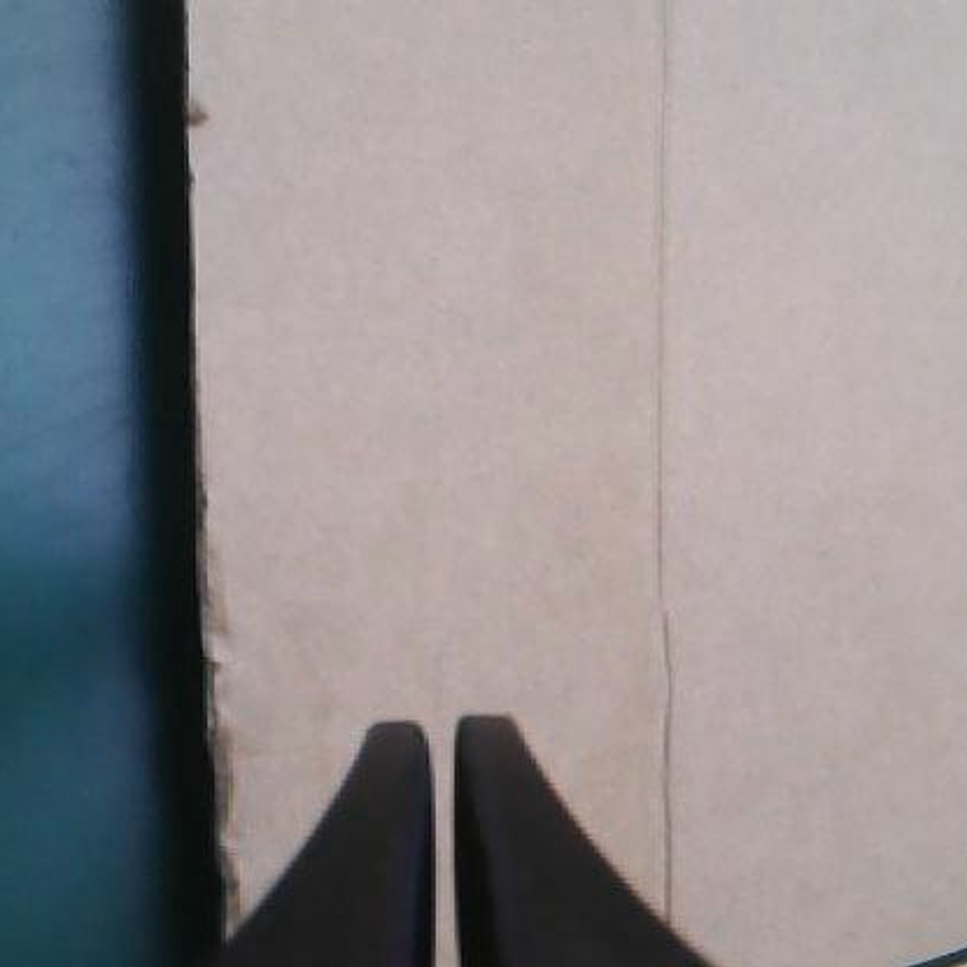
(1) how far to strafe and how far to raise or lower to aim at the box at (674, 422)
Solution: Right by 5 cm, then up by 0 cm.
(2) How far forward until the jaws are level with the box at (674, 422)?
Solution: ~12 cm.
